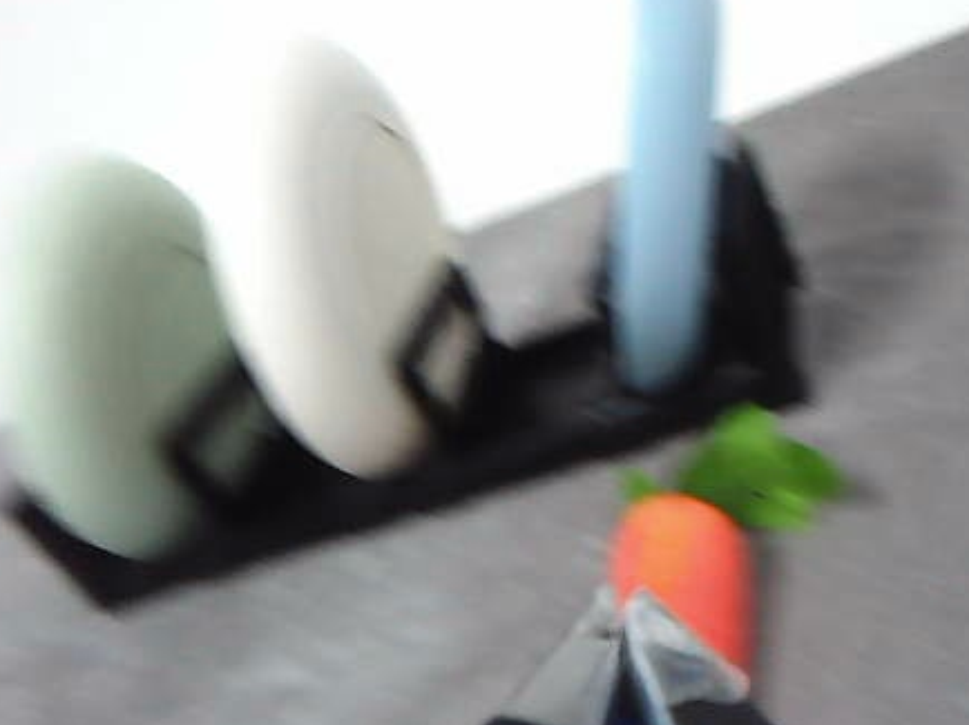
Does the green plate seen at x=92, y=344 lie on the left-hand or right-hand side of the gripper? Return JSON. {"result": "left"}
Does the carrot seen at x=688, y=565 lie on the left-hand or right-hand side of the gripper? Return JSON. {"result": "right"}
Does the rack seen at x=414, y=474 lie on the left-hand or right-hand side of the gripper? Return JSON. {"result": "left"}
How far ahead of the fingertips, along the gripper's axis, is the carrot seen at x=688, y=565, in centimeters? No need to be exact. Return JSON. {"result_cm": 16}
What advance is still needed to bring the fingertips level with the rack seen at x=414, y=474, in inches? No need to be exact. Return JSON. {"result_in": 12}
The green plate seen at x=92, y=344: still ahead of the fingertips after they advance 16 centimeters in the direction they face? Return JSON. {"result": true}
